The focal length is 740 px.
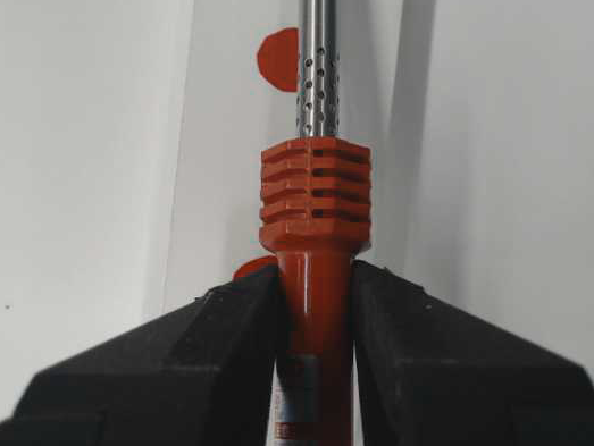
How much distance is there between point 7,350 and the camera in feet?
0.666

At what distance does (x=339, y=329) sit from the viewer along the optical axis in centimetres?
14.8

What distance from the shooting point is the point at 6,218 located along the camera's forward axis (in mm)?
204

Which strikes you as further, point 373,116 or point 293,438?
point 373,116

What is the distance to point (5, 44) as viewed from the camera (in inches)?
8.05

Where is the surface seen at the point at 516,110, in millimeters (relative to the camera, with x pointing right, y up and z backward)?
(66, 34, -222)

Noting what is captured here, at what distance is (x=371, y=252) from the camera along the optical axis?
0.215 meters

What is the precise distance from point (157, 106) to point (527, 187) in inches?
4.40

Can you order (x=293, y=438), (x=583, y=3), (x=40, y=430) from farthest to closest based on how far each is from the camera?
(x=583, y=3)
(x=293, y=438)
(x=40, y=430)

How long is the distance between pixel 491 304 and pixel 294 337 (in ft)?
0.309

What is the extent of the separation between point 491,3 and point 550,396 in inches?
6.73

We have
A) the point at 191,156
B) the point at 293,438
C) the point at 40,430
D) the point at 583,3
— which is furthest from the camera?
the point at 583,3

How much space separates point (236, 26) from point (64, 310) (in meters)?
0.090

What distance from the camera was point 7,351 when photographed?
7.99 inches

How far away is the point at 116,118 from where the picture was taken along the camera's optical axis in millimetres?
208

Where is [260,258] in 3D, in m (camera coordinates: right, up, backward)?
(-0.010, -0.009, -0.194)

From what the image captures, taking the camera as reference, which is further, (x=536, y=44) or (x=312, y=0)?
(x=536, y=44)

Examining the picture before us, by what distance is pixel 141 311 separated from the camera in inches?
8.16

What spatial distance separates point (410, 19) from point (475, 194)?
0.180 feet

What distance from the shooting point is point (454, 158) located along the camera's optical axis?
0.220 meters

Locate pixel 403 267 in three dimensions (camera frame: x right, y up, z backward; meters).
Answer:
(0.032, -0.013, -0.217)

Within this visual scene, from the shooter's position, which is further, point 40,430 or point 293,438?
point 293,438
